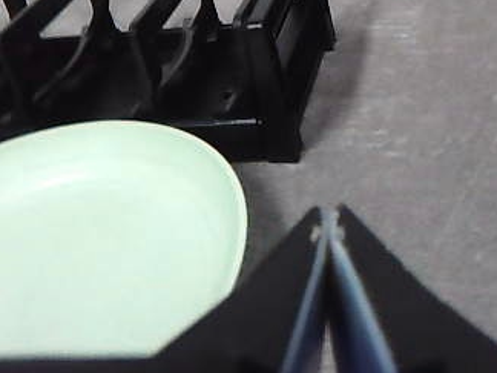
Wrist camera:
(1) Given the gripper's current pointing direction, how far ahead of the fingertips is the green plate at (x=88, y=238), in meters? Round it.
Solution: 0.17
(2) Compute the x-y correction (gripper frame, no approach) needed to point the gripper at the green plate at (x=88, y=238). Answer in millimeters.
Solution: left by 114 and down by 111
